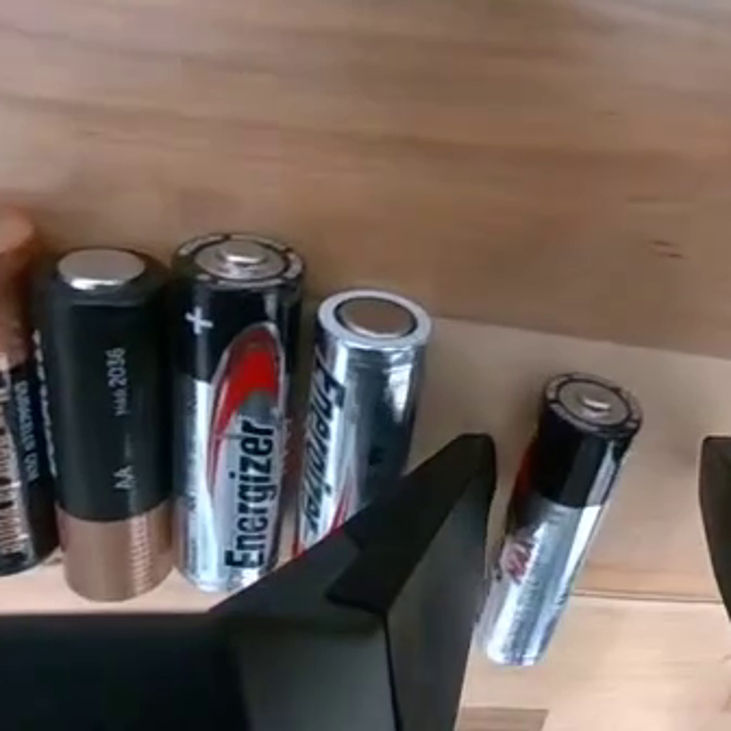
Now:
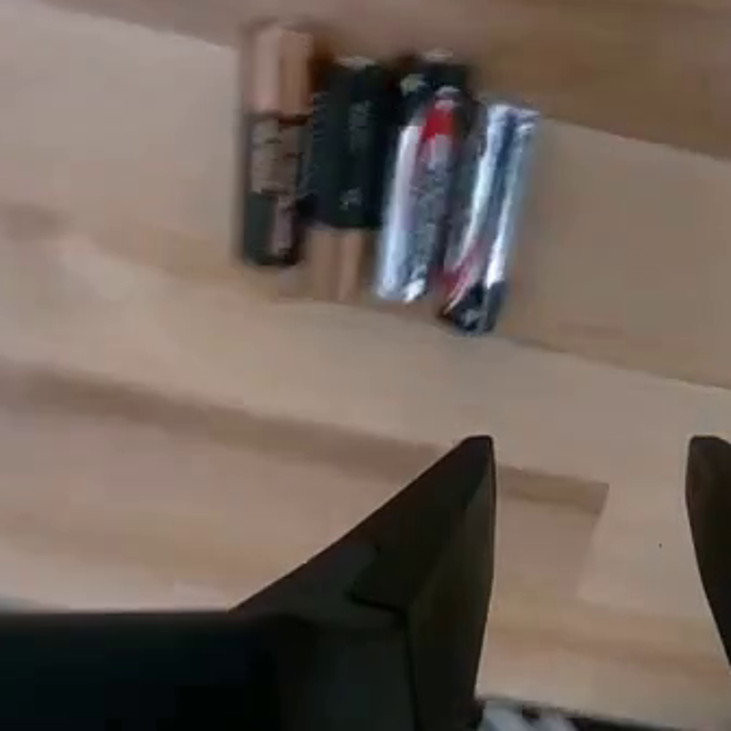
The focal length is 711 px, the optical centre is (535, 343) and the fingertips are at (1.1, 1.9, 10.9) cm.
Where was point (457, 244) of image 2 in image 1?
[314, 518]
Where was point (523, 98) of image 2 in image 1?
[388, 287]
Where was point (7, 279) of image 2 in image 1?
out of view
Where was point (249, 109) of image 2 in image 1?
out of view
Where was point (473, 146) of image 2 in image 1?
[317, 390]
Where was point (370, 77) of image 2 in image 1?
[120, 314]
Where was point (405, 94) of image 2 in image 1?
[193, 326]
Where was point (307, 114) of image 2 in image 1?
[19, 363]
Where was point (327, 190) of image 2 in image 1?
[75, 472]
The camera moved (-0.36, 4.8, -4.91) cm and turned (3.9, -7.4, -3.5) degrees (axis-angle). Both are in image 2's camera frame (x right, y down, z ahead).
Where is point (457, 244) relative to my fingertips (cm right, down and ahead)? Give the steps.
Match in image 1: (314, 518)
Lens distortion: small
Corrected for the turn = (314, 518) rotated by (-3.9, 7.4, 3.5) degrees = (397, 553)
Shift in y = 553 - 244 = 309 px
Pixels from centre = 553 - 343 = 210 px
Depth = (focal length × move down - pixels from centre × move ahead) / shift = (711 × 4.8 - 210 × (-4.91)) / 309 = (3412.8 - (-1031.1)) / 309 = 4443.9 / 309 = 14.4 cm
Right of the camera = (x - centre x) × depth / focal length = (457 - 535) × 14.4 / 711 = -1.6 cm
Down from the camera = (y - centre y) × depth / focal length = (244 - 343) × 14.4 / 711 = -2.0 cm
Offset = (right, down, depth) - fingertips = (-1.6, -2.0, 14.4) - (1.1, 1.9, 10.9) = (-2.7, -3.9, 3.5) cm
Between the fingers? no
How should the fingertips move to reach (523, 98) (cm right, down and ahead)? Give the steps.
Match in image 1: (388, 287)
Lens distortion: small
Corrected for the turn = (388, 287) rotated by (-3.9, 7.4, 3.5) degrees = (484, 330)
Shift in y = 330 - 98 = 232 px
Pixels from centre = 330 - 343 = -13 px
Depth = (focal length × move down - pixels from centre × move ahead) / shift = (711 × 4.8 - (-13) × (-4.91)) / 232 = (3412.8 - 63.83) / 232 = 3348.97 / 232 = 14.4 cm
Right of the camera = (x - centre x) × depth / focal length = (523 - 535) × 14.4 / 711 = -0.2 cm
Down from the camera = (y - centre y) × depth / focal length = (98 - 343) × 14.4 / 711 = -5.0 cm
Offset = (right, down, depth) - fingertips = (-0.2, -5.0, 14.4) - (1.1, 1.9, 10.9) = (-1.3, -6.9, 3.5) cm
Between the fingers? no
